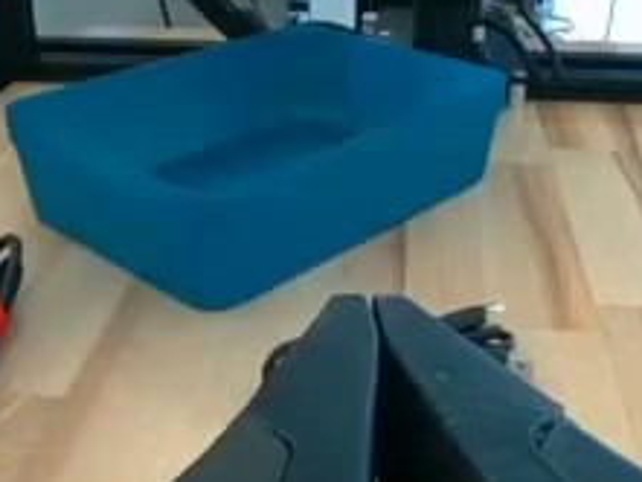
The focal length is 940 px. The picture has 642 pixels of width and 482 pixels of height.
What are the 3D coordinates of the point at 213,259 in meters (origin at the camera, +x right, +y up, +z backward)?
(-0.050, -0.008, -0.437)

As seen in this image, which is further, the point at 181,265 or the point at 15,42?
the point at 15,42

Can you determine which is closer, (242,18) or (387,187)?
(387,187)

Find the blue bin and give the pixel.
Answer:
(254, 158)

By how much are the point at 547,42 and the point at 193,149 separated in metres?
0.310

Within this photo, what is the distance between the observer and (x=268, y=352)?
0.429 m

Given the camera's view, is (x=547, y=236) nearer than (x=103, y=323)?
No

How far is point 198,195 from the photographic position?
0.420 m

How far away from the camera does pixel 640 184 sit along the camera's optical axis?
0.593m

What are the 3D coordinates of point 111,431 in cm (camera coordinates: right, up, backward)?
(-8.4, -7.6, -38.1)

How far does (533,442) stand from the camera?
71mm

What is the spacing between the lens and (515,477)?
6.6 cm

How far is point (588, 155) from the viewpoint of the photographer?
2.089 ft

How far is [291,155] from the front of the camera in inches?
24.96

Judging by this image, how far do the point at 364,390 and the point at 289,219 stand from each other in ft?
1.246

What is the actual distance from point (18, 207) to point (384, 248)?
0.734ft

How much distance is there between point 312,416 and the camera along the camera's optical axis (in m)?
0.074

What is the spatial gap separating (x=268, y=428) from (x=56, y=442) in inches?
12.73
